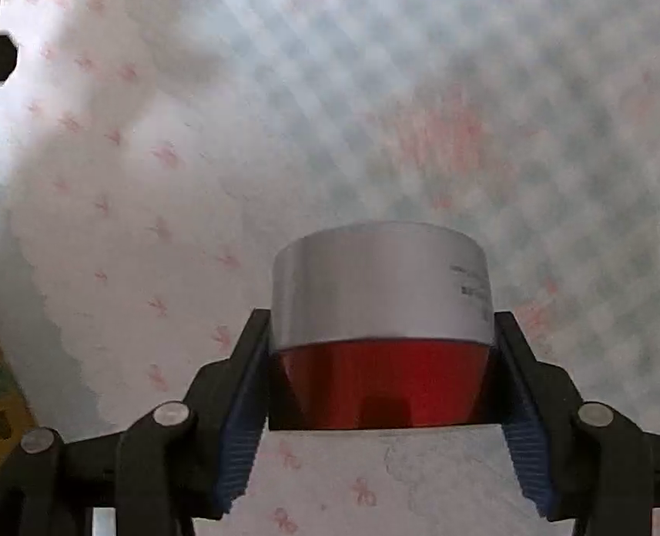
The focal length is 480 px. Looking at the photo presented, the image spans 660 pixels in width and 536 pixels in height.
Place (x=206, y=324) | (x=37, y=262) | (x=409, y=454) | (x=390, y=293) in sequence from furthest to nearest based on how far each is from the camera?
1. (x=37, y=262)
2. (x=206, y=324)
3. (x=409, y=454)
4. (x=390, y=293)

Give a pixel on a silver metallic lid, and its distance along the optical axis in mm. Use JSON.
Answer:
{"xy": [383, 333], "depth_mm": 93}

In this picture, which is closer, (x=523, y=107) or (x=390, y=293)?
(x=390, y=293)

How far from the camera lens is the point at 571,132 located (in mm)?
173

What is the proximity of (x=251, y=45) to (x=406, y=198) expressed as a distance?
4.17 inches

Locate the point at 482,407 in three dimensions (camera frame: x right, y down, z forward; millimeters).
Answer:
(32, 31, 98)

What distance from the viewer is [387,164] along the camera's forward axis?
19.7 cm

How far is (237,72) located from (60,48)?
13.8cm

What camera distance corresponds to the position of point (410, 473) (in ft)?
0.656

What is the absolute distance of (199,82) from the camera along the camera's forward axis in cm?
21.8

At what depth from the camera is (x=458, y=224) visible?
0.189 meters

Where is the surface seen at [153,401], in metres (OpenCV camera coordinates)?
(-0.094, 0.073, 0.236)

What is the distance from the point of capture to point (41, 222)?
0.250m

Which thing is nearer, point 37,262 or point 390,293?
point 390,293

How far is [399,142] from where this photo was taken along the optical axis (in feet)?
0.639

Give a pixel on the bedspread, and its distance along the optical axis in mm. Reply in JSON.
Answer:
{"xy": [533, 25], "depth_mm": 174}

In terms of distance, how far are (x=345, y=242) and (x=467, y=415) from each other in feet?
0.148

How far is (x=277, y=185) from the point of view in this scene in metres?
0.211

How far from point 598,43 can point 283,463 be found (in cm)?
24.3
